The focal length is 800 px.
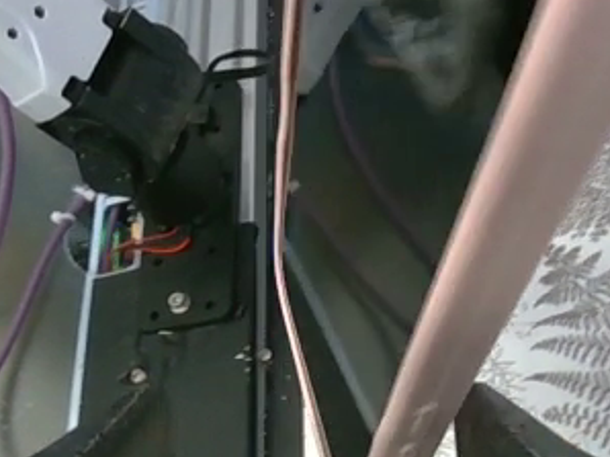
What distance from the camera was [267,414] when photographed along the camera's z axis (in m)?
0.47

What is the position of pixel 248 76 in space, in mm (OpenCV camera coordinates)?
(-42, -111, 608)

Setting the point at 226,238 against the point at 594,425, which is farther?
the point at 226,238

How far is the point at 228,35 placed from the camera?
644 mm

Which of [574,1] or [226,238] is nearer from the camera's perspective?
[574,1]

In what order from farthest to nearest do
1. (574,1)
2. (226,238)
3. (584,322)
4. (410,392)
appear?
(226,238) > (584,322) > (410,392) > (574,1)

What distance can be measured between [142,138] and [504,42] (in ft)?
1.31

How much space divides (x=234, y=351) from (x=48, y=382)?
13.8cm

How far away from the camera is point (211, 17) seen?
26.01 inches

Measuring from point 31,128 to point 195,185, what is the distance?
0.22 m

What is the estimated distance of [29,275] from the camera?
23.33 inches

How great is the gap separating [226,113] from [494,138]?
1.768ft

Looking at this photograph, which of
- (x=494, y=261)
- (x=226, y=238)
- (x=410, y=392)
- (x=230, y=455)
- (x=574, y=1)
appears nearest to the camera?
(x=574, y=1)

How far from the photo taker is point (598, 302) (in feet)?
1.42

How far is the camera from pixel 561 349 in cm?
42.7

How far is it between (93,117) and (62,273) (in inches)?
7.12

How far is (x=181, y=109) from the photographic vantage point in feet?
1.54

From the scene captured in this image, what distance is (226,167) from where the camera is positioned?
566 millimetres

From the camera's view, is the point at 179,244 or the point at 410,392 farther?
the point at 179,244

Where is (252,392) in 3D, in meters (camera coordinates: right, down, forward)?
(-0.032, 0.099, 0.481)

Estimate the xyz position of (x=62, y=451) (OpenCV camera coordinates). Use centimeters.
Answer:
(-3.3, 3.0, 10.7)

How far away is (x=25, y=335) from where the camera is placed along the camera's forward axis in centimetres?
56.6

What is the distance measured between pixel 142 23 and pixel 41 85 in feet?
0.22
